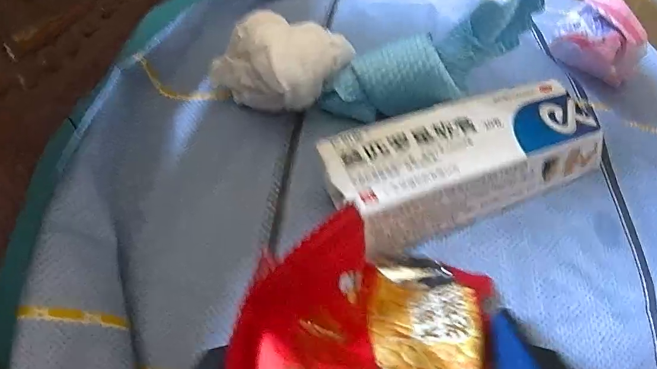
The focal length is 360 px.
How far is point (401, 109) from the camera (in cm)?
16.5
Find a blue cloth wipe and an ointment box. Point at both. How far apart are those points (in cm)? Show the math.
Blue cloth wipe: at (424, 69), depth ≈ 15.0 cm
Ointment box: at (466, 149), depth ≈ 13.6 cm
Difference across the image ≈ 4.1 cm
Depth difference = 15.0 - 13.6 = 1.4 cm
Total distance = √(difference across the image² + depth difference²) = √(4.1² + 1.4²) = 4.3 cm
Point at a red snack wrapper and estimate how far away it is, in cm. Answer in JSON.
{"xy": [359, 333], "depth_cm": 9.3}
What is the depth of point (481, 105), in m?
0.15
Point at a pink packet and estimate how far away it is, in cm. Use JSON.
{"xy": [602, 42], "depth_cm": 16.6}
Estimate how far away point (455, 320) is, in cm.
9.9
